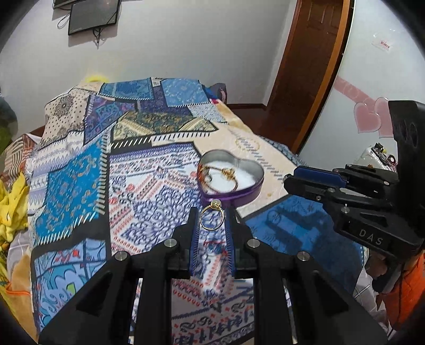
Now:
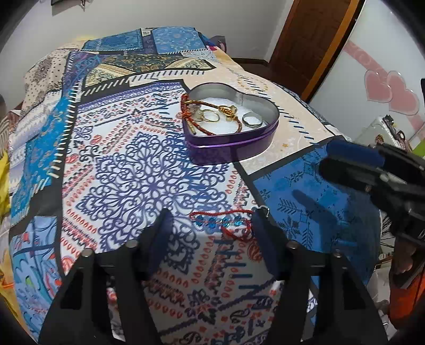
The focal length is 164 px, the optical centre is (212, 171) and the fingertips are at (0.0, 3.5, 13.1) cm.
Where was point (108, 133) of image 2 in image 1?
[140, 184]
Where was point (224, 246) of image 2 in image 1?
[226, 262]
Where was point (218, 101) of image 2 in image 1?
[221, 163]
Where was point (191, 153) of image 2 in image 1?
[204, 203]
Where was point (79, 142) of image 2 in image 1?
[117, 188]
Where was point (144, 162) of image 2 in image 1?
[171, 208]
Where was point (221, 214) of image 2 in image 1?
[224, 242]
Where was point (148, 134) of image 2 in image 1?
[171, 187]
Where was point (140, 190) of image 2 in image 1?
[169, 227]
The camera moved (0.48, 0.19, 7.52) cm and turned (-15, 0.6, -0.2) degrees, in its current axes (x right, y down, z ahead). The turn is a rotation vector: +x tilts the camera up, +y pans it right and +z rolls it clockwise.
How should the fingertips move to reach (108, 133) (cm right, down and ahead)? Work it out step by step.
Match in image 1: (140, 184)
Lens distortion: too large to triangulate
Estimated depth ≈ 15.9 cm
Right of the camera ≈ -12.1 cm
Down from the camera ≈ -4.4 cm
From the fingertips = (right, down, depth) - fingertips = (-12.1, -4.4, 15.9) - (0.0, 3.5, 13.1) = (-12.1, -7.9, 2.8) cm
If I closed now, would that point be between the fingertips? no
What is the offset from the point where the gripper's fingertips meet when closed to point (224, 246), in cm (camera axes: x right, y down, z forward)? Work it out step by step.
Match in image 1: (226, 262)
Lens distortion: too large to triangulate
Estimated depth ≈ 11.3 cm
Right of the camera ≈ 0.8 cm
Down from the camera ≈ 5.7 cm
From the fingertips = (right, down, depth) - fingertips = (0.8, 5.7, 11.3) - (0.0, 3.5, 13.1) = (0.8, 2.2, -1.8) cm
If I closed now, would that point be between the fingertips? maybe
